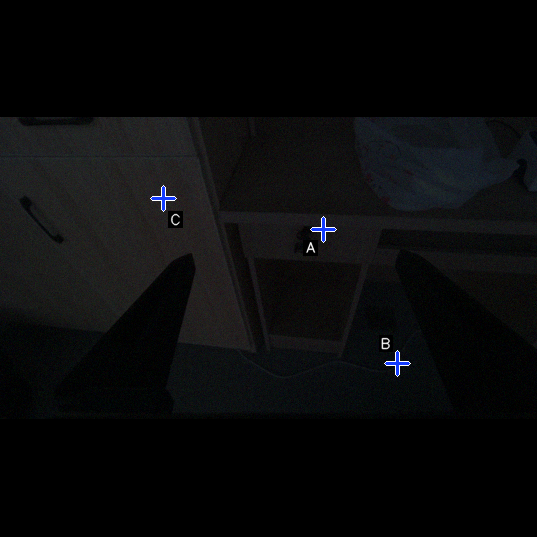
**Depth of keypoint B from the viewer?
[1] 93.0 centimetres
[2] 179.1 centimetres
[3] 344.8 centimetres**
[1]

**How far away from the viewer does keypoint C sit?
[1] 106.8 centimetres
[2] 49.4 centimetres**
[2]

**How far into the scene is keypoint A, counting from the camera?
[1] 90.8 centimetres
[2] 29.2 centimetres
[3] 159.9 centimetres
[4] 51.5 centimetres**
[4]

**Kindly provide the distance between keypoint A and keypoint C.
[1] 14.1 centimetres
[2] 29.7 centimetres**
[2]

